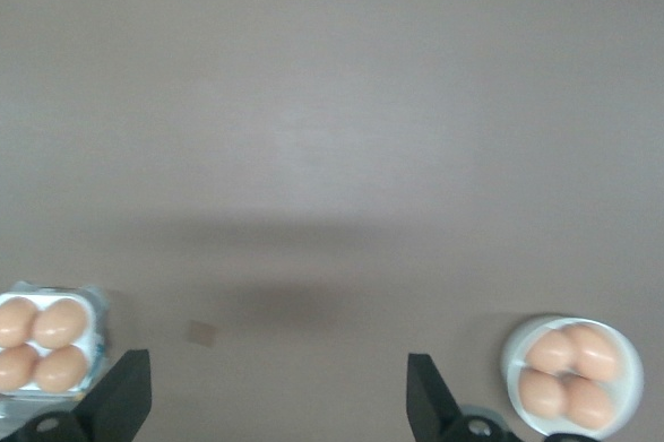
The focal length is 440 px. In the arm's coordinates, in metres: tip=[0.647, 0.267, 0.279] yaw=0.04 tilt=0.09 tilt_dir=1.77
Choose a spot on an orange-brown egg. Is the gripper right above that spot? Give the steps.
Orange-brown egg: at (8, 372)
Spot straight below the gripper: (302, 254)
Error right in the image ~ -0.270 m
Error up in the image ~ -0.097 m
Image right, in the arm's axes = (cos(yaw), sin(yaw)) = (cos(0.04), sin(0.04)) = (0.999, 0.040)
Image up, in the arm's axes = (-sin(yaw), cos(yaw)) = (-0.040, 0.999)
Move = error right * image right + error up * image up = -0.270 * (0.999, 0.040) + (-0.097) * (-0.040, 0.999) = (-0.266, -0.108) m
New position = tip + move = (0.647, 0.267) + (-0.266, -0.108) = (0.381, 0.159) m
Length of the move = sqrt((-0.266)**2 + (-0.108)**2) = 0.287 m
Lined up (within 0.02 m)? 0.287 >= 0.02, so no
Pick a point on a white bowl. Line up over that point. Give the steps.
White bowl: at (623, 391)
Spot straight below the gripper: (302, 254)
Error right in the image ~ 0.308 m
Error up in the image ~ -0.132 m
Image right, in the arm's axes = (cos(yaw), sin(yaw)) = (cos(0.04), sin(0.04)) = (0.999, 0.040)
Image up, in the arm's axes = (-sin(yaw), cos(yaw)) = (-0.040, 0.999)
Move = error right * image right + error up * image up = 0.308 * (0.999, 0.040) + (-0.132) * (-0.040, 0.999) = (0.313, -0.120) m
New position = tip + move = (0.647, 0.267) + (0.313, -0.120) = (0.960, 0.147) m
Length of the move = sqrt(0.313**2 + (-0.120)**2) = 0.335 m
Lined up before moving (within 0.02 m)? 0.335 >= 0.02, so no
